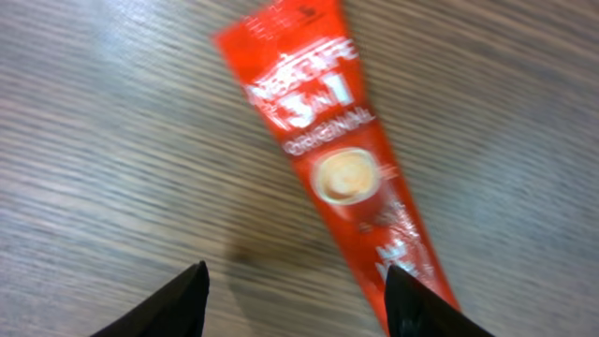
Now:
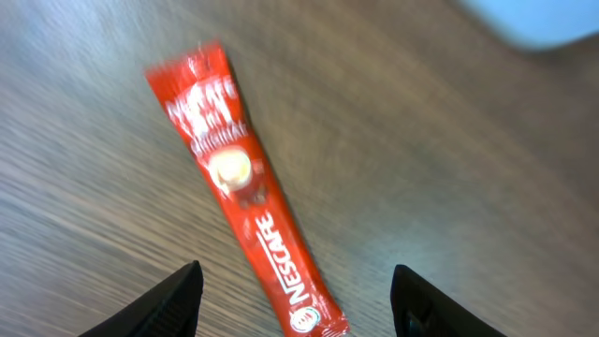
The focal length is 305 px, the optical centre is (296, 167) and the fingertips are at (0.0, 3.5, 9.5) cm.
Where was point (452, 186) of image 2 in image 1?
out of view
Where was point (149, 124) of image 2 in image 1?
[238, 117]
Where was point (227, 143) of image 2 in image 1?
[341, 135]
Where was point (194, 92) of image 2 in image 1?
[288, 59]
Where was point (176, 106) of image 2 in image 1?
[262, 85]
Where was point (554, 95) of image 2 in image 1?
out of view
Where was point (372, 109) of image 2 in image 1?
out of view
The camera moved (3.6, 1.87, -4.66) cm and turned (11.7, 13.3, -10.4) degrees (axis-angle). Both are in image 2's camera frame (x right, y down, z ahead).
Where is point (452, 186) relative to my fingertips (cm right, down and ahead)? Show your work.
In image 1: out of view, so can't triangulate
Depth by eye ≈ 17.3 cm
Right of the camera = (x - centre x) · depth / focal length = (452 - 296) · 17.3 / 305 = 8.8 cm
Down from the camera = (y - centre y) · depth / focal length = (186 - 167) · 17.3 / 305 = 1.1 cm
Offset = (right, down, depth) - fingertips = (8.8, 1.1, 17.3) - (0.0, 3.5, 9.5) = (8.8, -2.4, 7.8) cm
Between the fingers? no
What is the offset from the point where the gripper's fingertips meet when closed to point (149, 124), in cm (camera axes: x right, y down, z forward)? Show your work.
In image 1: (238, 117)
Lens distortion: small
Without the rotation = (238, 117) rotated by (-11.7, -13.3, 10.4) degrees = (167, 162)
Disparity in y = 162 - 124 = 38 px
Pixels from centre = 162 - 167 = -5 px
Depth = (focal length · move down - pixels from centre · move ahead) / disparity = (305 · 1.87 - (-5) · (-4.66)) / 38 = (570.35 - 23.3) / 38 = 547.05 / 38 = 14.4 cm
Right of the camera = (x - centre x) · depth / focal length = (149 - 296) · 14.4 / 305 = -6.9 cm
Down from the camera = (y - centre y) · depth / focal length = (124 - 167) · 14.4 / 305 = -2.0 cm
Offset = (right, down, depth) - fingertips = (-6.9, -2.0, 14.4) - (0.0, 3.5, 9.5) = (-6.9, -5.5, 4.9) cm
Between the fingers? no
